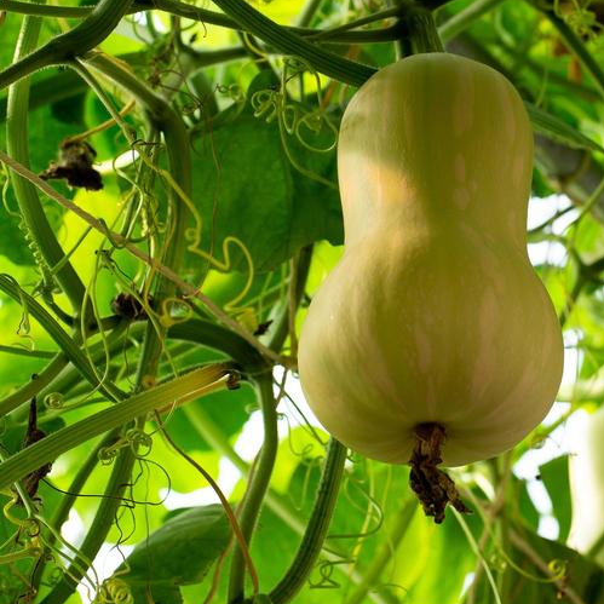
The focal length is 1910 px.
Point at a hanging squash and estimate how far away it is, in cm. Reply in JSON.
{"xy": [433, 279], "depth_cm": 92.6}
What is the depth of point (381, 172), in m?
0.979
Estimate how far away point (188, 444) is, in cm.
154.6
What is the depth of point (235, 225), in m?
1.223
